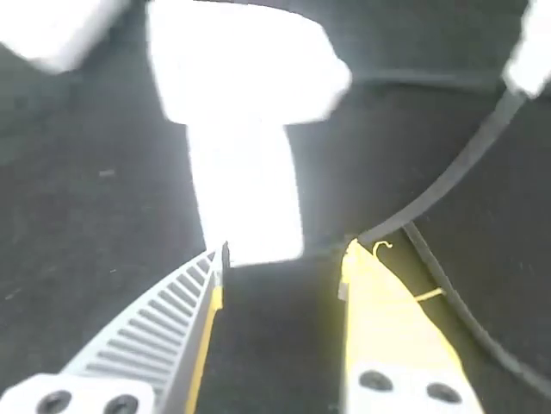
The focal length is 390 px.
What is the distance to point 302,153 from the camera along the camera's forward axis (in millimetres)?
153

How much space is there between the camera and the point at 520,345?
0.166m

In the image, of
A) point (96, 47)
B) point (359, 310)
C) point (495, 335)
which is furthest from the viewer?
point (495, 335)

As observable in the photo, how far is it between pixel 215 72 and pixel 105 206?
65mm

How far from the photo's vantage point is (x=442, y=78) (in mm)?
159

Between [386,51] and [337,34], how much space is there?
0.070ft

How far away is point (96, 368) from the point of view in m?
0.079

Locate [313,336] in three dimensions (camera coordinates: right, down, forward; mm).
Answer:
(19, 53, 155)

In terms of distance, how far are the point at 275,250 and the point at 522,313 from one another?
109 millimetres

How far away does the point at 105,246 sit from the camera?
145mm

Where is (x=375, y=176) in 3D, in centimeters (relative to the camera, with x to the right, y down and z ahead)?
(4.4, -1.0, 15.7)

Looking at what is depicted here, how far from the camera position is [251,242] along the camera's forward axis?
5.95 inches

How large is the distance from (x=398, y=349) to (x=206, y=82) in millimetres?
112

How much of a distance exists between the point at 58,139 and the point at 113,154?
0.019 m

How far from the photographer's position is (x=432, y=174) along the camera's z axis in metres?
0.160

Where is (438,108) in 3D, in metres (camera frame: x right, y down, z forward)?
(0.070, -0.038, 0.159)

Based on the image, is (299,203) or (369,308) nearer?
(369,308)

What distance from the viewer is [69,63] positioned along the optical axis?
0.432 ft

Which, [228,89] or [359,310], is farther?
[228,89]

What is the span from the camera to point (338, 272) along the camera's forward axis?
156mm

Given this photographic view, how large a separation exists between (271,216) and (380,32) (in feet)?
0.279

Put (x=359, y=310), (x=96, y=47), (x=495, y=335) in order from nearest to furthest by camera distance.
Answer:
(x=359, y=310), (x=96, y=47), (x=495, y=335)

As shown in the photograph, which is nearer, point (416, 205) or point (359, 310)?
point (359, 310)
